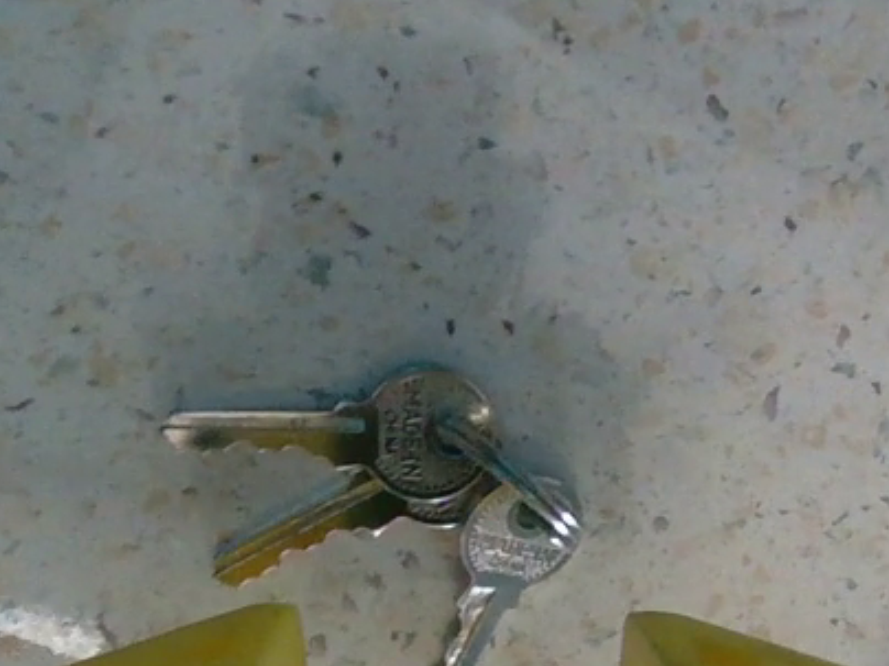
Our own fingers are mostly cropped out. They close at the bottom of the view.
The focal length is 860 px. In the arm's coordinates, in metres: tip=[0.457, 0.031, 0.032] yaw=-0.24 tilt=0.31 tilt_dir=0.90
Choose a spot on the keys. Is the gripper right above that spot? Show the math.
Keys: at (394, 460)
Going straight down, the gripper lands at: (442, 575)
Gap right in the picture ≈ -0.006 m
Gap up in the picture ≈ 0.017 m
Picture right, in the arm's axes = (cos(yaw), sin(yaw)) = (cos(-0.24), sin(-0.24)) = (0.971, -0.238)
Picture up, in the arm's axes = (-sin(yaw), cos(yaw)) = (0.238, 0.971)
Move = gap right · picture right + gap up · picture up = -0.006 · (0.971, -0.238) + 0.017 · (0.238, 0.971) = (-0.002, 0.018) m
New position = tip + move = (0.457, 0.031) + (-0.002, 0.018) = (0.455, 0.049) m
Length of the move = √((-0.002)² + 0.018²) = 0.018 m
Lined up (within 0.02 m)? 0.018 < 0.02, so yes
